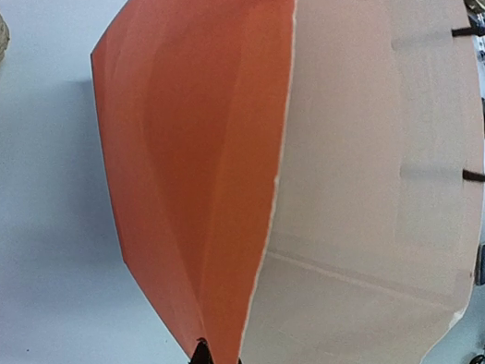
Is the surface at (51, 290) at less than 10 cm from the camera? No.
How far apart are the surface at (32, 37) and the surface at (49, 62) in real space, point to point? Looks like 4.8 cm.
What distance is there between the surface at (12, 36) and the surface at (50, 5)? approx 6.3 cm
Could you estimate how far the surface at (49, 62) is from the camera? That's 30.4 cm.
